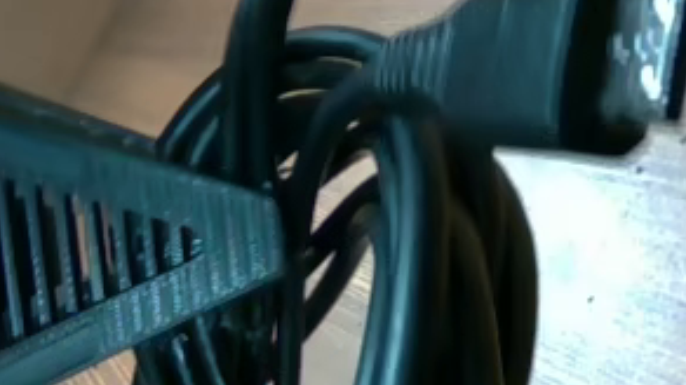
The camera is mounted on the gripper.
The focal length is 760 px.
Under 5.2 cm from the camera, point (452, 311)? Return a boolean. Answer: false
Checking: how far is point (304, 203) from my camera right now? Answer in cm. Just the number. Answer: 13.8
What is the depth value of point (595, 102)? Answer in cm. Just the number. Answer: 8.6
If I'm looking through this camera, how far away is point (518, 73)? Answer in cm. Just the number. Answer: 8.9
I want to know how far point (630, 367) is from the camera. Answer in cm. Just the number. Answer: 29.8
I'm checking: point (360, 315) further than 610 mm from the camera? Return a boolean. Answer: false
